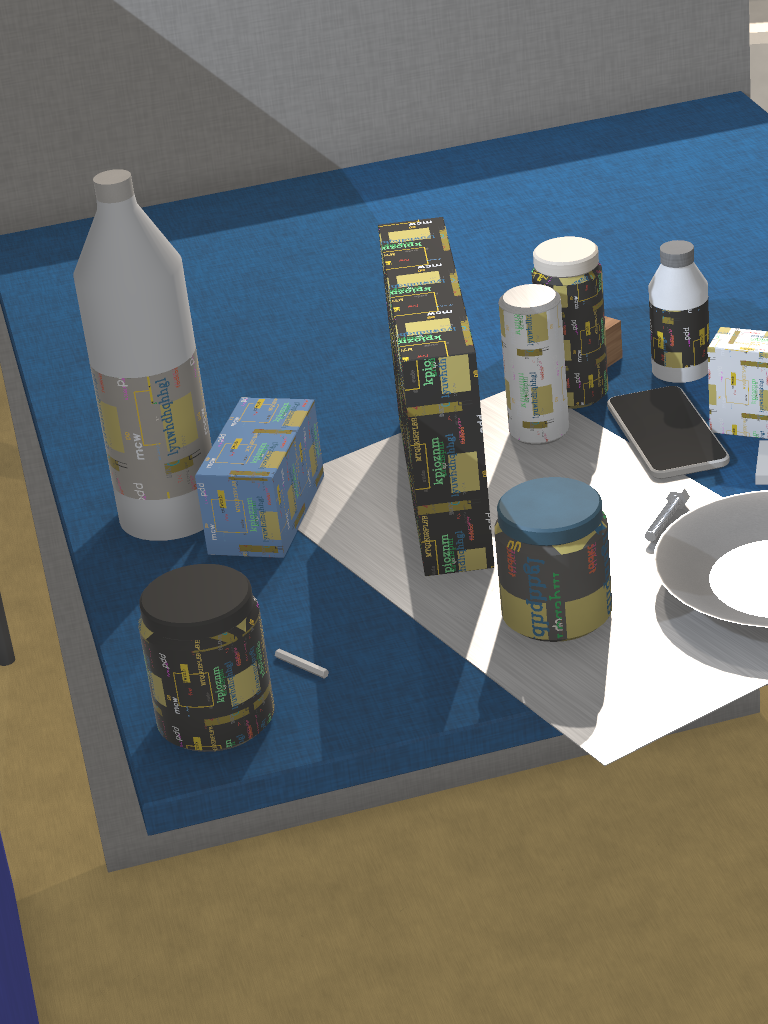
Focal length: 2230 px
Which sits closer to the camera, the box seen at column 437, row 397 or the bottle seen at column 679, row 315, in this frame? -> the box
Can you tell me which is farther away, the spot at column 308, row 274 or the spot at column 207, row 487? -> the spot at column 308, row 274
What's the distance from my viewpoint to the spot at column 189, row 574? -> roughly 1.62 m
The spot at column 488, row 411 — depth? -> roughly 2.02 m
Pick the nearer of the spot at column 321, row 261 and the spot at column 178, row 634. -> the spot at column 178, row 634
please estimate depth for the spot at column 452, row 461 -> roughly 1.74 m
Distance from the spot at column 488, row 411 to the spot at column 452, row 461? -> roughly 0.29 m
